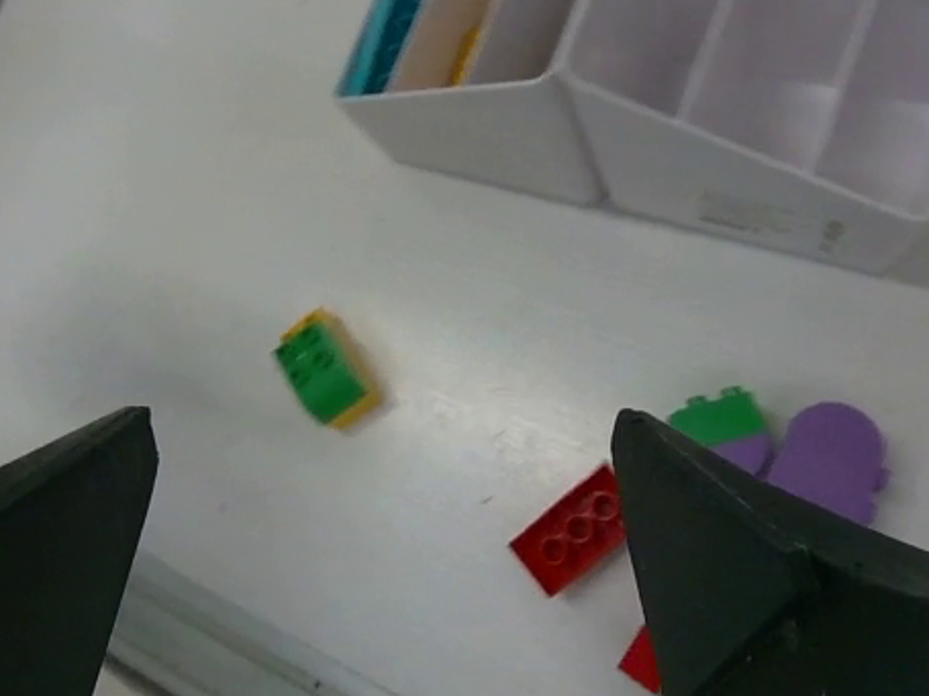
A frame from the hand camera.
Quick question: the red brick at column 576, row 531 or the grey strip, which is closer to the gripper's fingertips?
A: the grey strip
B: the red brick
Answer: B
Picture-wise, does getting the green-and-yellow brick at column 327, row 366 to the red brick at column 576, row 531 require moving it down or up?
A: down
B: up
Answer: A
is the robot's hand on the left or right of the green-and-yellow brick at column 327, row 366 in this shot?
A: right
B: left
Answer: A
